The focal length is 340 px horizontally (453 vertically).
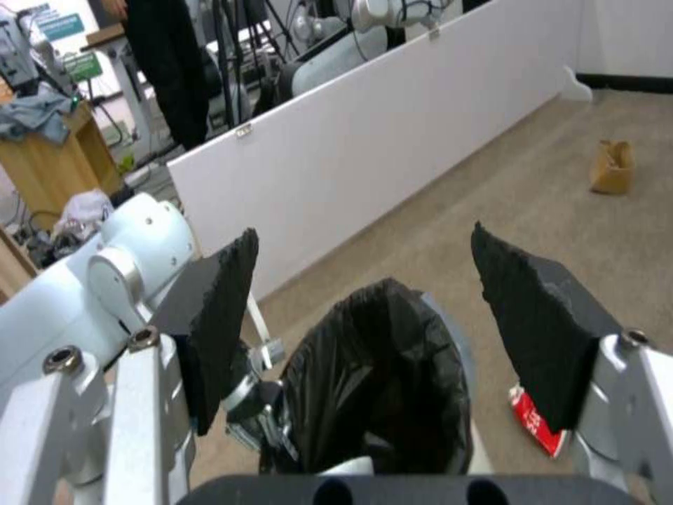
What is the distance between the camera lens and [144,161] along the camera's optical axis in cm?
288.7

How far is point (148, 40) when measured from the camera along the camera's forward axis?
203.0cm

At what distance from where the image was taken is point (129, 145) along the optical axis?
328.3 centimetres

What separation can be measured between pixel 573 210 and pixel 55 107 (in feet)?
8.934

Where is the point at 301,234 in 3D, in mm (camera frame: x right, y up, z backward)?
(-114, 47, -1112)

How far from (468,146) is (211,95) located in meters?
1.976

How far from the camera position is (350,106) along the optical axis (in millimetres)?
1096

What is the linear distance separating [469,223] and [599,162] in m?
0.432

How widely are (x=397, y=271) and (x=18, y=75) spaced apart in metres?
3.416

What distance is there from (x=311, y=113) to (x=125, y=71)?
298.7 cm

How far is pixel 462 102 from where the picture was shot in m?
1.318

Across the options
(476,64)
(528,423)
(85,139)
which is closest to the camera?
(528,423)

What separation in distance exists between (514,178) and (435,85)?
38.2 cm

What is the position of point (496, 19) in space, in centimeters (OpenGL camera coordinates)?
(61.4, 67.8, -131.0)

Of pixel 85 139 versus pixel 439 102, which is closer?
pixel 439 102

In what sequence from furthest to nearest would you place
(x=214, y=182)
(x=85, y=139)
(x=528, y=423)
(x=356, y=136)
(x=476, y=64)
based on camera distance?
1. (x=85, y=139)
2. (x=476, y=64)
3. (x=356, y=136)
4. (x=214, y=182)
5. (x=528, y=423)

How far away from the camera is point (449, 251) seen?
1053mm

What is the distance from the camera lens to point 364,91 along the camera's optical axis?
110.7cm

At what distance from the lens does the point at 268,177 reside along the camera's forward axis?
3.340 ft

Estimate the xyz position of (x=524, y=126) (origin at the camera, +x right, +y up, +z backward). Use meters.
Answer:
(0.818, 0.417, -1.487)

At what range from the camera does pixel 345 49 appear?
4.960ft

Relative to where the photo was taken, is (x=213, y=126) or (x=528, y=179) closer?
(x=528, y=179)

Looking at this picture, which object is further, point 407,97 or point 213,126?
point 213,126
